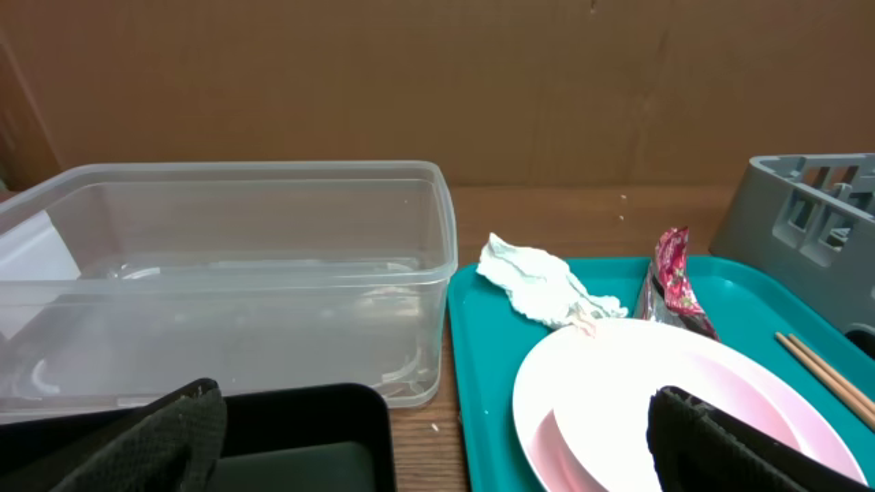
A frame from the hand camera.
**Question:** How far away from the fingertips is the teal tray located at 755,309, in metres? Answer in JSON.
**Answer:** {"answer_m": 0.407}

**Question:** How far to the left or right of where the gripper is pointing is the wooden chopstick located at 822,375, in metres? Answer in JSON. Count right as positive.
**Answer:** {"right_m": 0.279}

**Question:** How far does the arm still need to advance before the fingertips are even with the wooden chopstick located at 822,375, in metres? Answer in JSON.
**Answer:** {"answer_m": 0.176}

